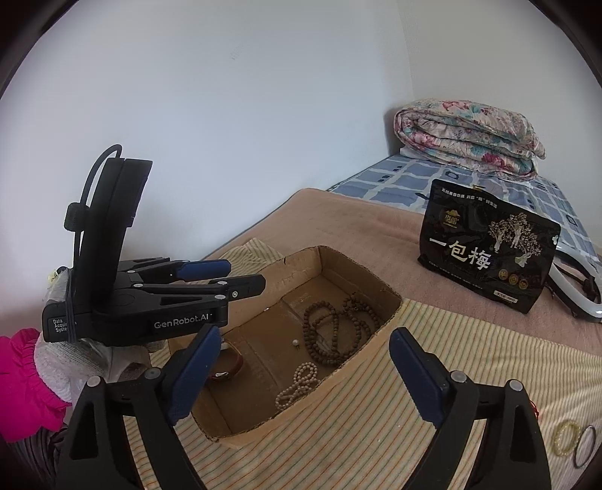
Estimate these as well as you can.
(1) Can you see whether the spot at <213, 277> or the spot at <158, 211> is farther from the camera?
Solution: The spot at <158, 211>
(2) The spot at <248, 92> is it farther from camera than the spot at <429, 357>? (yes/no)
Solution: Yes
(3) What is the distance between the camera and the spot at <374, 103> in centimetres?
Solution: 80.2 cm
(4) What's the straight distance from the spot at <429, 357> over to the spot at <213, 277> in centimetres?
Solution: 20.3 cm
(5) Estimate how far from the lens the spot at <411, 116> is. Answer in centimetres.
Solution: 80.8 cm
(6) depth of the spot at <183, 265>
Answer in centimetres.
Solution: 19.7 cm
